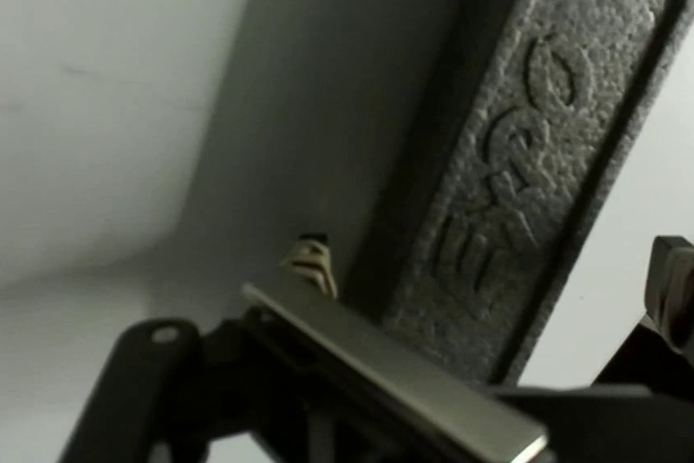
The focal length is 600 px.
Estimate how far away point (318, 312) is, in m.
0.11
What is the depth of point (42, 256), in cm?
14.9
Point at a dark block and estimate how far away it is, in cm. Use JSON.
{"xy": [579, 6], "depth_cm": 13.5}
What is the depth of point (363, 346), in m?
0.09
